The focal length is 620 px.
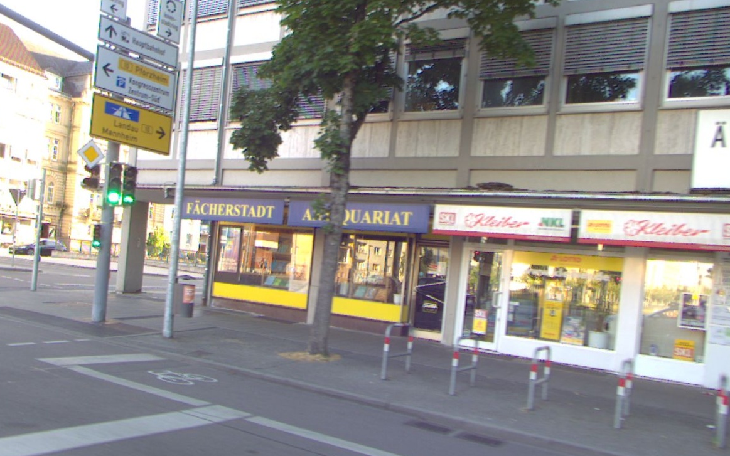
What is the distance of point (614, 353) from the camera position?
1227cm

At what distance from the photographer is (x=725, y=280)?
11518 millimetres

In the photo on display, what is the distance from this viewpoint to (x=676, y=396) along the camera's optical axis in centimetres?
1037

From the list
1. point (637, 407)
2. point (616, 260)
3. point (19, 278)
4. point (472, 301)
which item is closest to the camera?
point (637, 407)

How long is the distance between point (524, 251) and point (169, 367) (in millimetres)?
7847

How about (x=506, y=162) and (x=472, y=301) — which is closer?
(x=506, y=162)

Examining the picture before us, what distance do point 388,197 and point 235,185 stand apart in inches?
236

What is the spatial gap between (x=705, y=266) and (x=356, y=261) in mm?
7518

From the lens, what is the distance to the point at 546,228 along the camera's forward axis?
11495 millimetres

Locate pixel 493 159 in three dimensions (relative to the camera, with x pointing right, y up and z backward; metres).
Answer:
(2.75, 1.40, -13.75)

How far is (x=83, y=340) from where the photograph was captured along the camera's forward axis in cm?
1000

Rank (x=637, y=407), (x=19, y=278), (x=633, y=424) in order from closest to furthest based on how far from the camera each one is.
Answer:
1. (x=633, y=424)
2. (x=637, y=407)
3. (x=19, y=278)

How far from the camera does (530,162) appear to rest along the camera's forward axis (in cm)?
1339

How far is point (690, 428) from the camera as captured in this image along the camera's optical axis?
8107mm

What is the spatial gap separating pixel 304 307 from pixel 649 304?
7808mm

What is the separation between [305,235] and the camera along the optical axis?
1589 cm

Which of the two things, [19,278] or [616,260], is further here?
[19,278]

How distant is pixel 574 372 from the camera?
12008 millimetres

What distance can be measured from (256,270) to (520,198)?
9.31 metres

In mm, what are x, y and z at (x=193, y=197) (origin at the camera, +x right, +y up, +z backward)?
(-4393, 759, -15654)

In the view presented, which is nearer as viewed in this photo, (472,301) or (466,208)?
(466,208)

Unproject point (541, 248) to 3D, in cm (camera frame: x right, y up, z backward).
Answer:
(364, -43, -1316)

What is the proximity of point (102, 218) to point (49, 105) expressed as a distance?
40.5 feet
